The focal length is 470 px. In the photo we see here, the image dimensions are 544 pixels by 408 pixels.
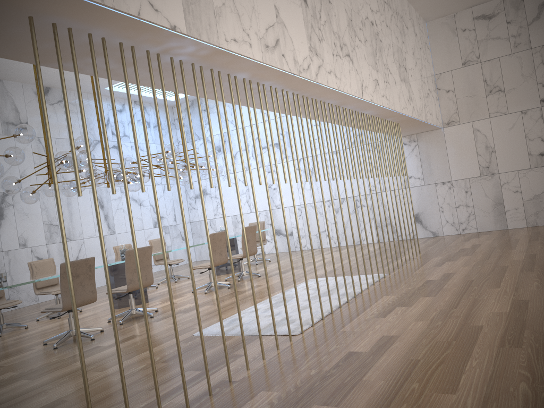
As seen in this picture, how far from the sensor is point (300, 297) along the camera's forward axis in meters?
6.23

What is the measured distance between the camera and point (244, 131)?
417 centimetres

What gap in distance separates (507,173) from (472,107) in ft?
5.48

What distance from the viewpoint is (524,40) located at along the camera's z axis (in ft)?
32.8

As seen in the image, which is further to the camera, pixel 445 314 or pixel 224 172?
pixel 224 172

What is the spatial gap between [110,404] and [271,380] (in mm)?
1194

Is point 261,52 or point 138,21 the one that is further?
point 261,52

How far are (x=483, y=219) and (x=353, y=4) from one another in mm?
6352

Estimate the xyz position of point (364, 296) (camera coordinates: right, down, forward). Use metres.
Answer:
(1.13, 1.14, 5.79)

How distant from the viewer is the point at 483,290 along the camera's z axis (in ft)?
16.9

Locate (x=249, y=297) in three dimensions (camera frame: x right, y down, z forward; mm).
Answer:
(-334, 1385, 6961)

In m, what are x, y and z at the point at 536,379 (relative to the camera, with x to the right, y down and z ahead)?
(1.55, 1.03, 2.77)

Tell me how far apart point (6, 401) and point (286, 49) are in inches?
155

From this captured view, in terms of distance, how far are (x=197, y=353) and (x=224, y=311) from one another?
182 centimetres

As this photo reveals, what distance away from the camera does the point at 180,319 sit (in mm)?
6189

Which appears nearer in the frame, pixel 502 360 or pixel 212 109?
pixel 502 360

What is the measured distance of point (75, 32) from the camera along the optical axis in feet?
9.56

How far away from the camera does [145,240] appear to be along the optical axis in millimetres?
13320

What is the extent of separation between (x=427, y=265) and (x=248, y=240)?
3372mm

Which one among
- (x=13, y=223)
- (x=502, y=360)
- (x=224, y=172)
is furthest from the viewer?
(x=224, y=172)

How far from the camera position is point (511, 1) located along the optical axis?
1008 centimetres

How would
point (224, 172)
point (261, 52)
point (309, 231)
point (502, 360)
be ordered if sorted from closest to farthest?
point (502, 360)
point (261, 52)
point (309, 231)
point (224, 172)

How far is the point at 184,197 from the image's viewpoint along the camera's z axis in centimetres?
1494
